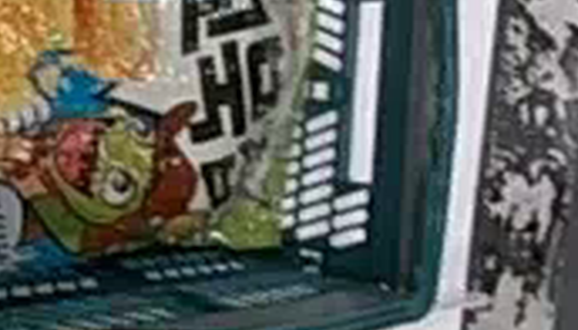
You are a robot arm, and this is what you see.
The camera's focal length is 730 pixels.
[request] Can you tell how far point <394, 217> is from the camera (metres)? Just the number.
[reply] 0.330
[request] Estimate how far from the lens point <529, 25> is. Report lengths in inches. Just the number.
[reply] 72.2
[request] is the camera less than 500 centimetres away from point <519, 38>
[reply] yes
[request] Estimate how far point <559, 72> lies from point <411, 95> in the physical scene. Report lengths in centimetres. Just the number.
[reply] 177.5
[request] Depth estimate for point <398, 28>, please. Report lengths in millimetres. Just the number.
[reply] 334
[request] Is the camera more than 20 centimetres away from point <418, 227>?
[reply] yes
